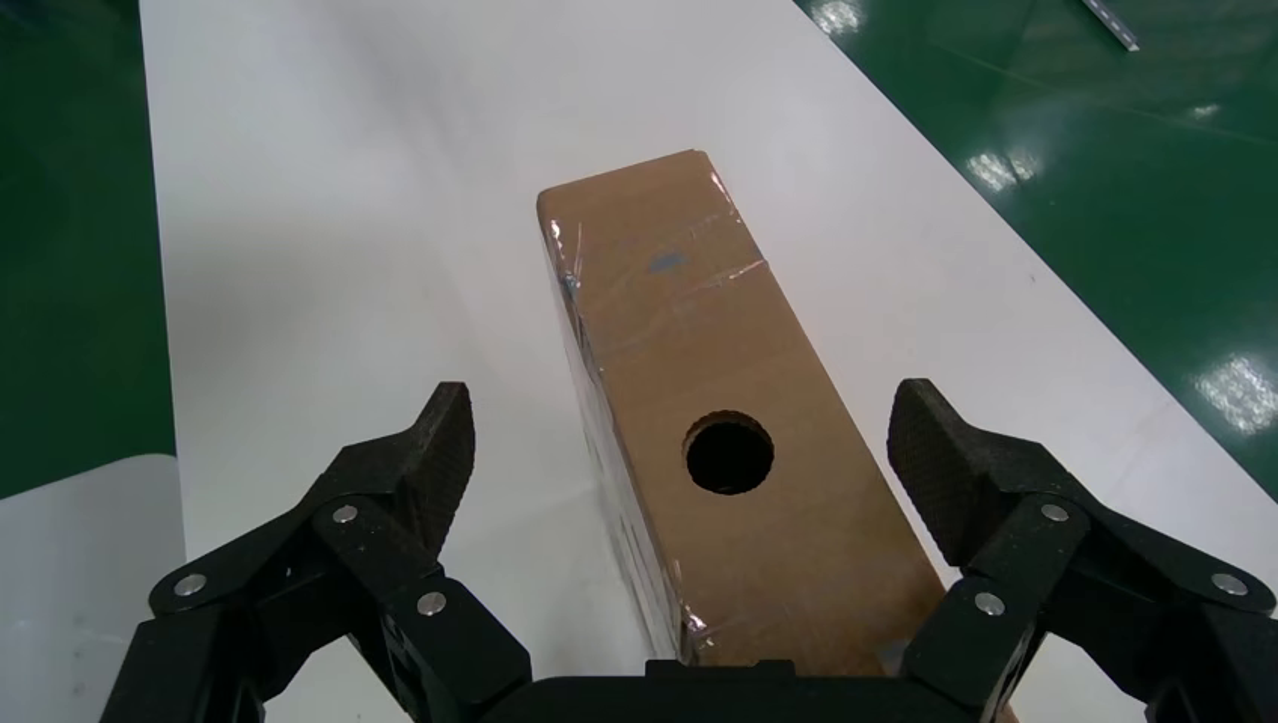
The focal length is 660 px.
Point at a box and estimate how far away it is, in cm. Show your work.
Position in the image: (707, 392)
Endpoints: (628, 464), (834, 386)
Size in the image = √((834 − 628)² + (464 − 386)²) = 220 px
Real size ≈ 4.6 cm
Distance = focal length × real size ÷ size in the image = 660 × 4.6 ÷ 220 = 13.8 cm
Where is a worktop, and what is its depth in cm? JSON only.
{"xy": [330, 228], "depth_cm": 50.0}
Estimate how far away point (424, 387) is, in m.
0.43
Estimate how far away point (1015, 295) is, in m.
0.43
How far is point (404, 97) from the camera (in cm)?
56.7
